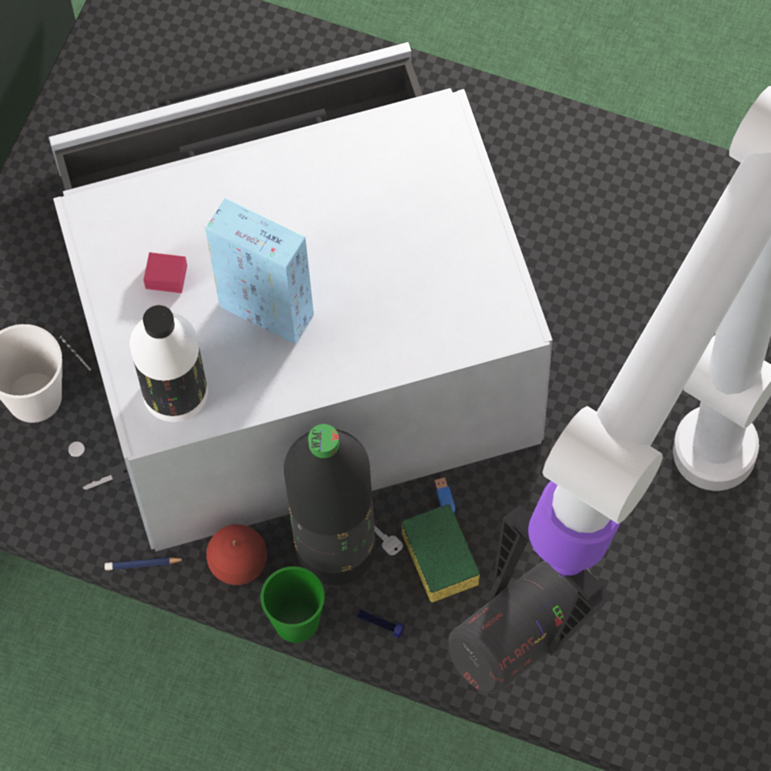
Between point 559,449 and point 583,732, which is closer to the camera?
point 559,449

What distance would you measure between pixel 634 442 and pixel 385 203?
0.628 m

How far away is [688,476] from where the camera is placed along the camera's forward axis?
9.444 ft

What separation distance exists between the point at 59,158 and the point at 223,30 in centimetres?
28.5

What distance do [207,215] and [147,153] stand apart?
0.332m

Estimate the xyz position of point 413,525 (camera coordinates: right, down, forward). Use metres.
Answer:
(0.031, 0.152, 2.837)

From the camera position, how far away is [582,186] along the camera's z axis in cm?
304.4

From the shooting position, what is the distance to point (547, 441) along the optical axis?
2.914 meters

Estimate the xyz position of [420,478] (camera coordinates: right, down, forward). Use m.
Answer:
(0.039, 0.103, 2.900)

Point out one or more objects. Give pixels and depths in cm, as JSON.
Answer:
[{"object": "cup", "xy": [30, 372], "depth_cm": 295.6}, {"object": "sponge", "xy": [440, 553], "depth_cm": 282.4}]

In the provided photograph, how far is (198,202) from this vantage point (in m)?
2.748

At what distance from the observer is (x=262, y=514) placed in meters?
2.865

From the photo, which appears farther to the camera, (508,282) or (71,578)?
(71,578)

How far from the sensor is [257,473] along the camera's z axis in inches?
108.47

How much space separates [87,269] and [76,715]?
1039 millimetres

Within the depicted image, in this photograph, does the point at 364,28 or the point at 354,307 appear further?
the point at 364,28

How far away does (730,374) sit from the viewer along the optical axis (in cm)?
264.5

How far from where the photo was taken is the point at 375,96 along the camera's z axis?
3.082 metres
